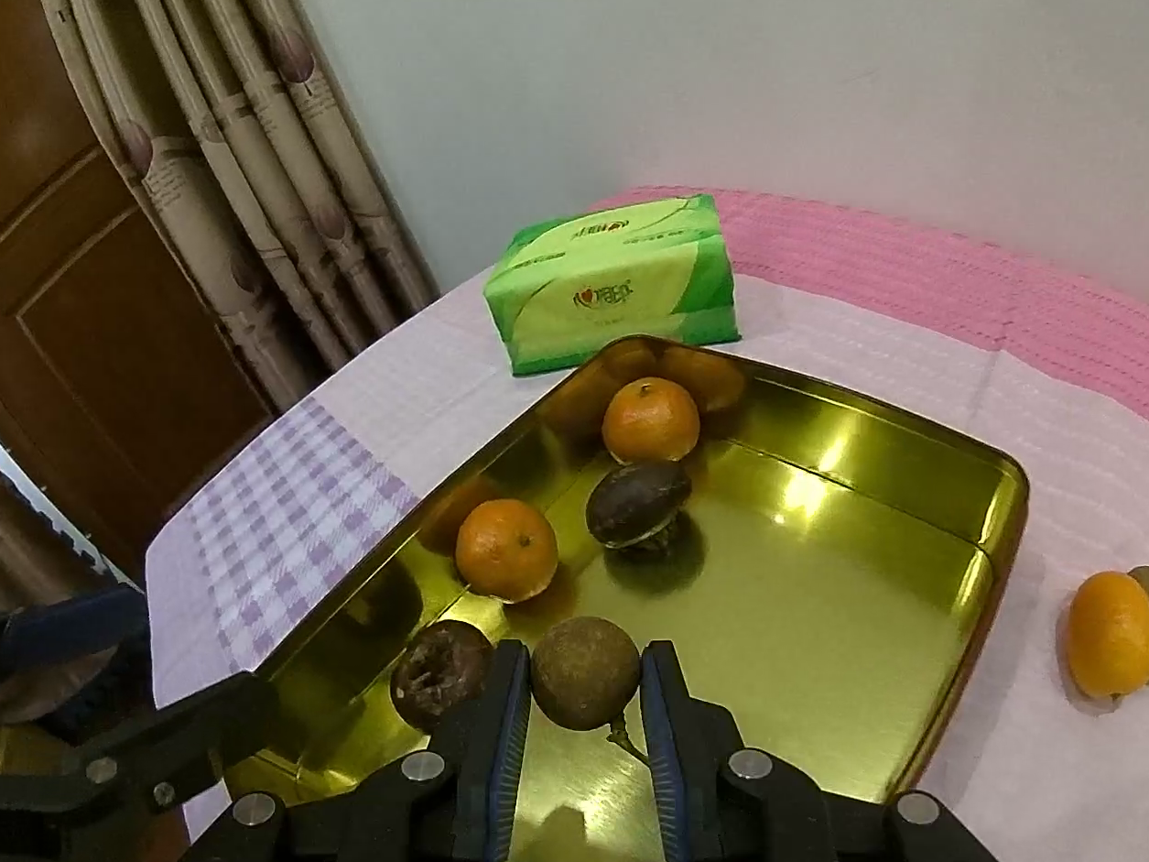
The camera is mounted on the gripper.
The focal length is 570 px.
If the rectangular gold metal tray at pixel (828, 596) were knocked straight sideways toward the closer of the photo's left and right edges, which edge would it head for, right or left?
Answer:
right
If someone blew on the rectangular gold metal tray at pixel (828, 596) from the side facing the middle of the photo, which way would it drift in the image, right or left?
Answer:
right
